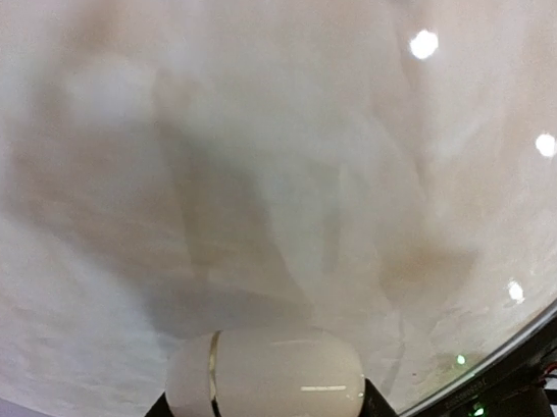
1. whats closer to the camera the spot at pixel [104, 366] or the spot at pixel [133, 192]
the spot at pixel [133, 192]
2. is the spot at pixel [528, 367] behind the spot at pixel [358, 202] depth-wise
yes
3. What's the camera depth reading for the spot at pixel [71, 396]? Measure in centimetres. Roughly is fine.
around 16 cm
4. How far from the camera would you say the spot at pixel [201, 81] is? Measure in centimetres. Roughly is fine.
around 6 cm
5. What depth would a depth sensor at the camera report for the spot at pixel [52, 195]? Measure in centimetres. Roughly is fine.
around 8 cm
